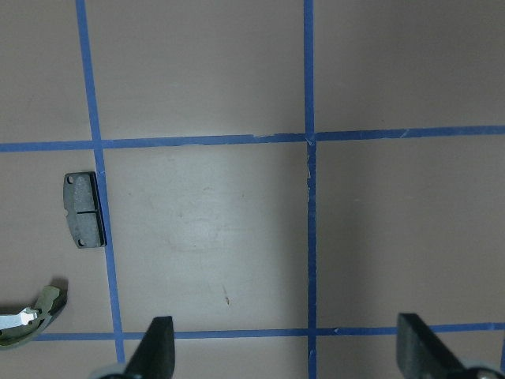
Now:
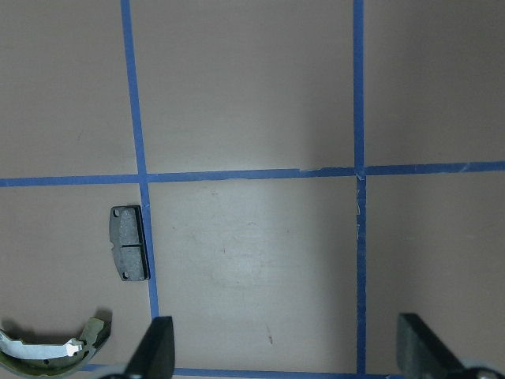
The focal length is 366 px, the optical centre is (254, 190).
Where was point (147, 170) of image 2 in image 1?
[101, 136]
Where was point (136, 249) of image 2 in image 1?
[92, 215]
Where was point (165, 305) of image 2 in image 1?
[122, 271]
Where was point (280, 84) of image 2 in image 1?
[234, 51]
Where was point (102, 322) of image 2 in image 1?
[57, 290]
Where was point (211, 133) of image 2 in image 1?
[166, 98]
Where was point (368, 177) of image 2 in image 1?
[317, 142]
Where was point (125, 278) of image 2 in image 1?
[80, 245]
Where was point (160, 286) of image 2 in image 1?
[117, 252]
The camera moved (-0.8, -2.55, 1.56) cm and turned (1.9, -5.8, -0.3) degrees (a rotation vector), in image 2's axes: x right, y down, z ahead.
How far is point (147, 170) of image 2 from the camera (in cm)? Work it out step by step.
Match in image 1: (101, 136)
Lens distortion: small
With the camera's turn undone = (101, 136) rotated by (-1.9, 5.8, 0.3) degrees = (144, 149)
Parallax in y = 149 - 170 = -21 px
Pixels from centre = 149 - 190 = -41 px
Depth = (focal length * move down - pixels from centre * move ahead) / parallax = (366 * (-2.55) - (-41) * 1.56) / (-21) = (-933.3 - (-63.96)) / (-21) = -869.34 / (-21) = 41.4 cm
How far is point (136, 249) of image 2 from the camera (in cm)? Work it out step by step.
Match in image 1: (92, 215)
Lens distortion: small
With the camera's turn undone = (92, 215) rotated by (-1.9, 5.8, 0.3) degrees = (134, 225)
Parallax in y = 225 - 249 = -24 px
Pixels from centre = 225 - 190 = 35 px
Depth = (focal length * move down - pixels from centre * move ahead) / parallax = (366 * (-2.55) - 35 * 1.56) / (-24) = (-933.3 - 54.6) / (-24) = -987.9 / (-24) = 41.2 cm
